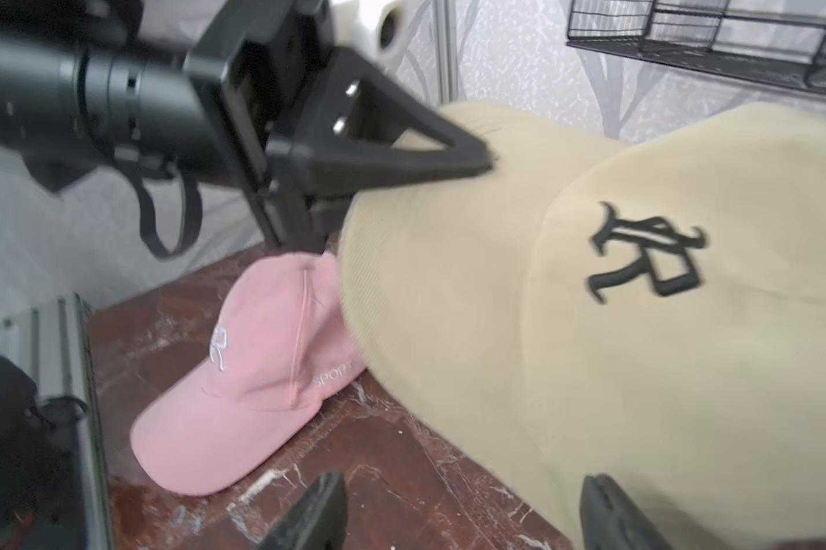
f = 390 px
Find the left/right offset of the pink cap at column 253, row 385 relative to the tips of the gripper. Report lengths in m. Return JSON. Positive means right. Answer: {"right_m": -0.205}
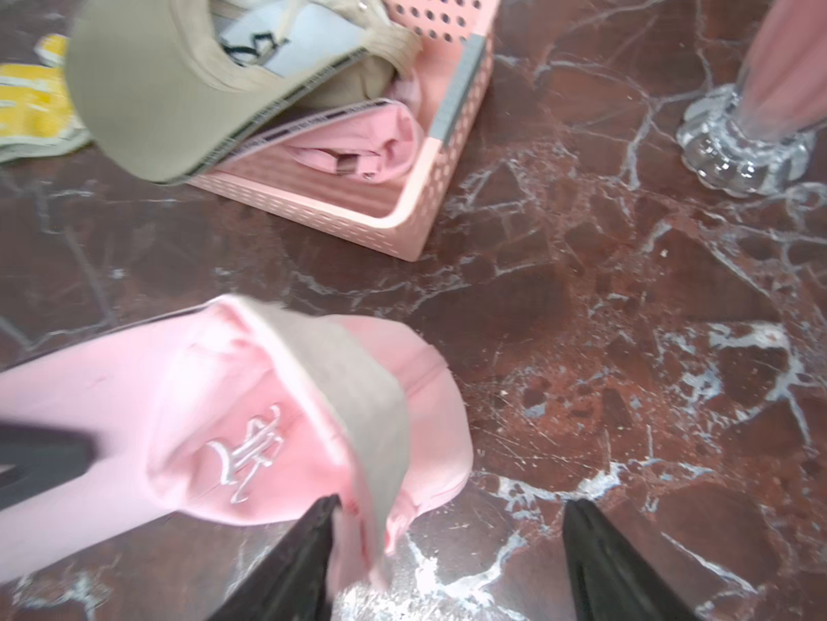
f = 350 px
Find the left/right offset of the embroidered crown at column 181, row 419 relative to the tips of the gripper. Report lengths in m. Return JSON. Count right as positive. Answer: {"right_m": -0.110}
